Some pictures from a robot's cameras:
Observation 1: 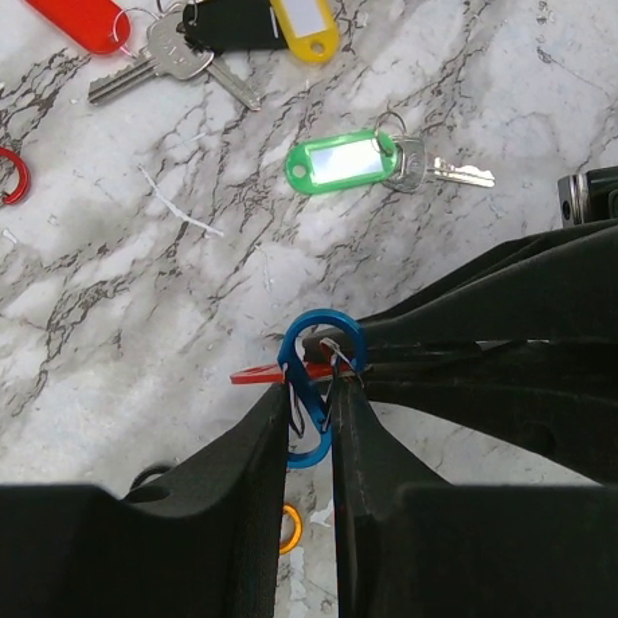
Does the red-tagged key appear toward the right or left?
Left
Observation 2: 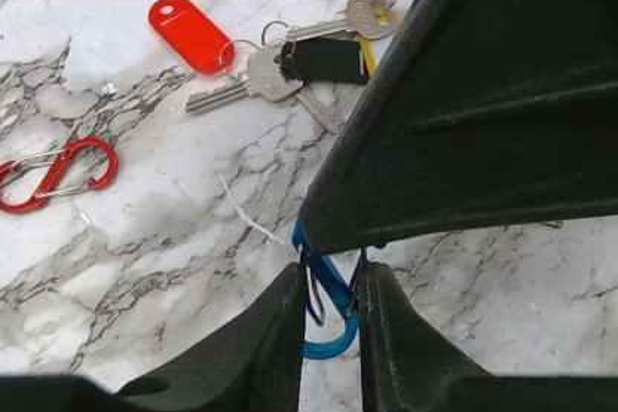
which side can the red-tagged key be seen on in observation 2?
Left
